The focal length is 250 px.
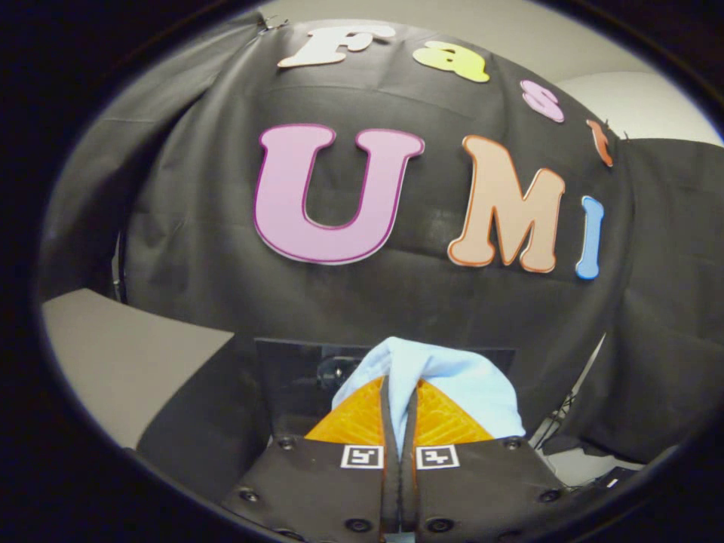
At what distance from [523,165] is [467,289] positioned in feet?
1.151

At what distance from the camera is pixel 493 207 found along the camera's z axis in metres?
0.408

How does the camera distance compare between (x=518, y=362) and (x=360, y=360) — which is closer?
(x=360, y=360)

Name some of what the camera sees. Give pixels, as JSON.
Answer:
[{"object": "light blue cloth", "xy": [446, 377]}]

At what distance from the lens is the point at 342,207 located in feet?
1.393

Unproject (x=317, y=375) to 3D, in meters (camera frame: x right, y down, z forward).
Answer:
(-0.057, 0.137, 0.264)

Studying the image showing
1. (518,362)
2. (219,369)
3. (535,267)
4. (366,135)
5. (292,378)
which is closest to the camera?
(219,369)

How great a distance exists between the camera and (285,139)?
0.398m

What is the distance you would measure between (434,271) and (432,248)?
1.92 inches

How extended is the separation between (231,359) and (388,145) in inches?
17.74

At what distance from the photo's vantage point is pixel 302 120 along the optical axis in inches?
15.41

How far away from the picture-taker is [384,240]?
1.400 feet

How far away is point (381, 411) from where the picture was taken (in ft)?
0.296

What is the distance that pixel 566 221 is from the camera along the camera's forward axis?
17.74 inches

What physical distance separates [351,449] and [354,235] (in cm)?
39.4

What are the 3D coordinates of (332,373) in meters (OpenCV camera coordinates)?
(-0.038, 0.134, 0.264)

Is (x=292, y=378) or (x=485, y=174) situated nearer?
(x=292, y=378)

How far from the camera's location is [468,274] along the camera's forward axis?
17.55 inches
